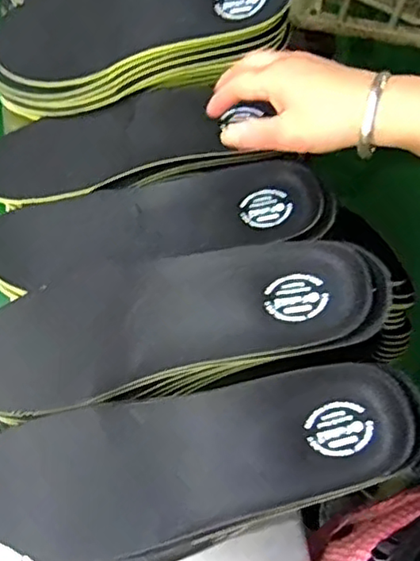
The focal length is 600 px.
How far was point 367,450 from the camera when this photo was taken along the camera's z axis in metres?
0.402

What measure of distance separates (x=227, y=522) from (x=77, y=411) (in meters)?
0.137

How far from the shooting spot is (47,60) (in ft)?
1.909

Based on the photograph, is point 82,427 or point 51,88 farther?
point 51,88

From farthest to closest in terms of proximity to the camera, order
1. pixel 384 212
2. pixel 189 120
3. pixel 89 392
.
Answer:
pixel 384 212 > pixel 189 120 > pixel 89 392

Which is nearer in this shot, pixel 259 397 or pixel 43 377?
pixel 259 397

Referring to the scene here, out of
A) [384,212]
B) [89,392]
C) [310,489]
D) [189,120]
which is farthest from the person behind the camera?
[384,212]

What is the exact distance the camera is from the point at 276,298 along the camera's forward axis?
0.438 metres

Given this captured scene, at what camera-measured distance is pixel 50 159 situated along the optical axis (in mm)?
567

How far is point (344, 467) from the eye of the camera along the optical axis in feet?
1.322

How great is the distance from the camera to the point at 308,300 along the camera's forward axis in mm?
434

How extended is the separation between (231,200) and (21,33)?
0.891ft

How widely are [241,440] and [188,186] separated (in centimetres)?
22.6

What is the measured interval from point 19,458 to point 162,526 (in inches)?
4.64

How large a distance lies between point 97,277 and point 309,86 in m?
0.225

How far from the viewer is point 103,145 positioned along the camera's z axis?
55.9 cm

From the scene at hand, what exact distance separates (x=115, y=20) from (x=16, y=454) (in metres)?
0.392

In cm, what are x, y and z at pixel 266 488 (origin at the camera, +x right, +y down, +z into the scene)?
(3.8, 14.2, 40.9)

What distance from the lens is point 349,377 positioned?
0.411m

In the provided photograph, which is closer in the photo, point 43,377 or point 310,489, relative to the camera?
point 310,489

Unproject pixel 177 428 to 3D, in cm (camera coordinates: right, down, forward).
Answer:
(-2.4, 10.8, 42.9)

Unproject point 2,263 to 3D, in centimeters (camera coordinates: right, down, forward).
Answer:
(-18.7, -1.5, 53.1)

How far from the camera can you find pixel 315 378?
41.6cm
